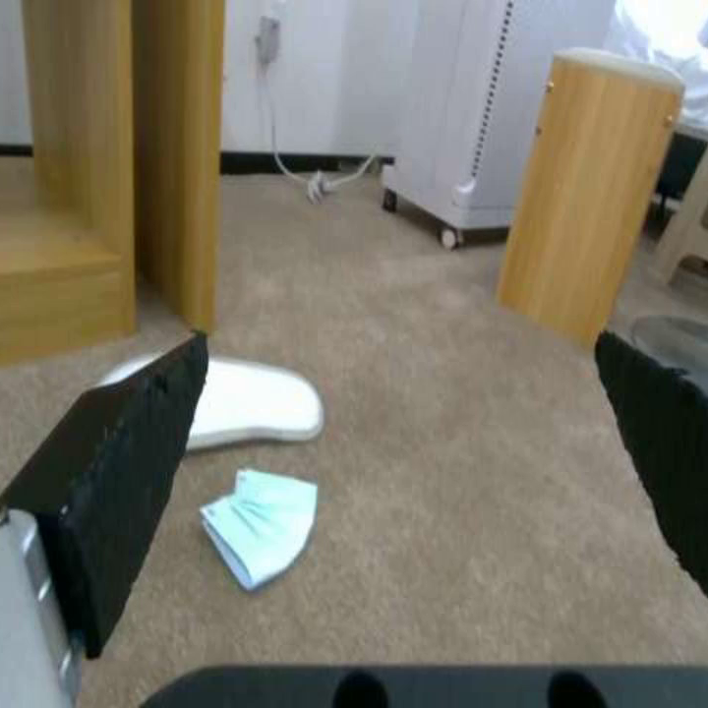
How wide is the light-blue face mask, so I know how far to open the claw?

Approx. 11.4 cm

